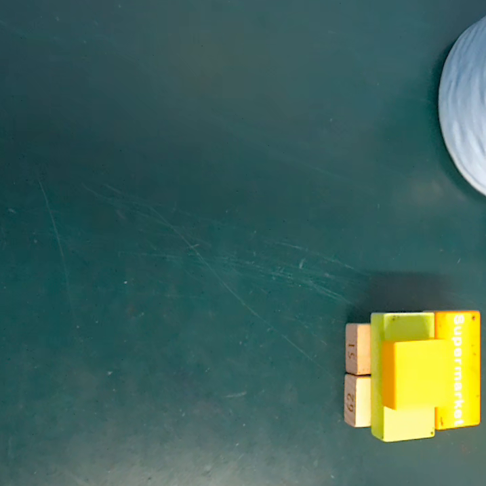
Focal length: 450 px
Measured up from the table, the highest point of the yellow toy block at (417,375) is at 4.1 cm.
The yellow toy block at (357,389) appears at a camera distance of 23.6 cm.
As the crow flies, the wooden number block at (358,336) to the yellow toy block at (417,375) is 3.6 cm.
